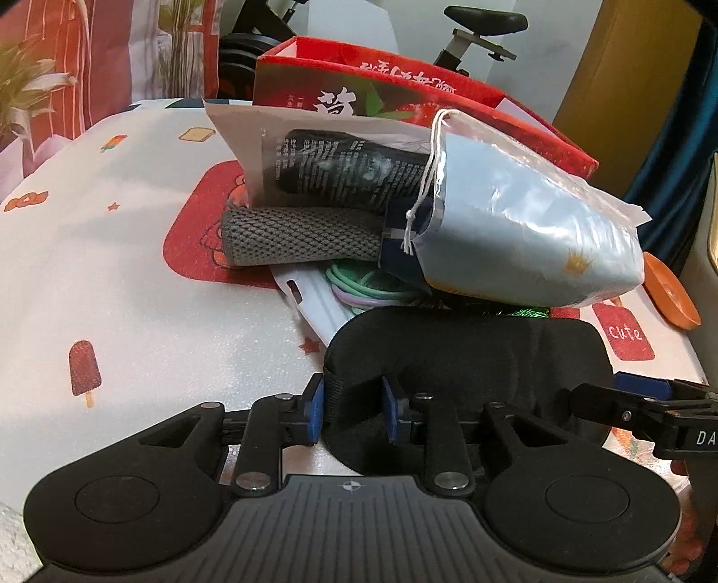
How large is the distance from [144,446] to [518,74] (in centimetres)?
124.3

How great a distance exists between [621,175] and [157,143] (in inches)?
42.52

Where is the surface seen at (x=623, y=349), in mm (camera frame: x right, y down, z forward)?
(289, 50, 269)

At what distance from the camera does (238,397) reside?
167 mm

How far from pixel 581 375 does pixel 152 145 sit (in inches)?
18.80

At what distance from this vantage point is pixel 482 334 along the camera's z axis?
172mm

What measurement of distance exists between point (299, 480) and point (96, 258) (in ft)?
0.789

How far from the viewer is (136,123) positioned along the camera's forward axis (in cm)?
35.7

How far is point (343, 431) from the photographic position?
14.8cm

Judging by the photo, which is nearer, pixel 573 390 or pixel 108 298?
pixel 573 390

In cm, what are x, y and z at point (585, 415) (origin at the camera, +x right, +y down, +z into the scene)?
(12.8, 6.2, 14.5)

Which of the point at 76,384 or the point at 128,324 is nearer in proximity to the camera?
the point at 76,384

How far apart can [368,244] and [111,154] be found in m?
0.339

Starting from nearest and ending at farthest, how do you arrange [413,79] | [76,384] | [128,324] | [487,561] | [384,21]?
[487,561]
[76,384]
[128,324]
[413,79]
[384,21]

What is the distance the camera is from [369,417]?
5.85 inches

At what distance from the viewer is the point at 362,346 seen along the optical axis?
0.157 metres

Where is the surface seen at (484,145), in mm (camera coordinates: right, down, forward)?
(56, -67, 124)

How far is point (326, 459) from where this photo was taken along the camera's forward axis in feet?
0.488

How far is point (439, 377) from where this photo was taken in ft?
0.517

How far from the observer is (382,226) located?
8.66 inches

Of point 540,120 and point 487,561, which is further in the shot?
point 540,120

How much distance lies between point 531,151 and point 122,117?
1.784 ft

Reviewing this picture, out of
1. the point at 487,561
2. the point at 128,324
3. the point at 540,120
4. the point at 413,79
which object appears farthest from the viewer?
the point at 413,79
